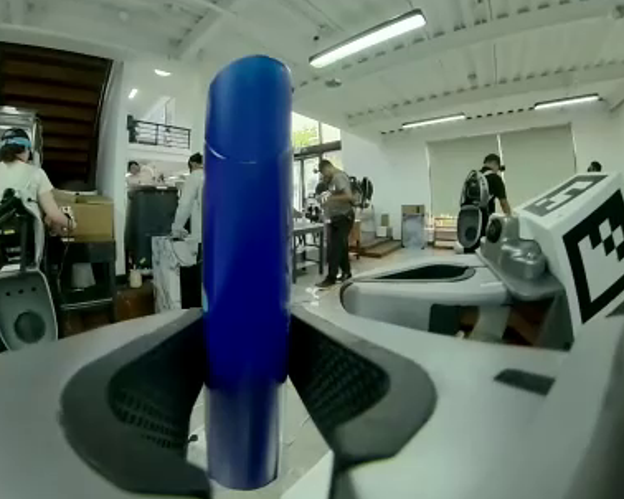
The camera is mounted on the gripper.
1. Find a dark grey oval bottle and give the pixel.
There isn't a dark grey oval bottle in this view.
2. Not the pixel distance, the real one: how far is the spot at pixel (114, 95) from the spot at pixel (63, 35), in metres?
0.87 m
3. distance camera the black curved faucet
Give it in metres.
I can't see the black curved faucet here.
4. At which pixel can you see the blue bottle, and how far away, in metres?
(248, 261), 0.07 m
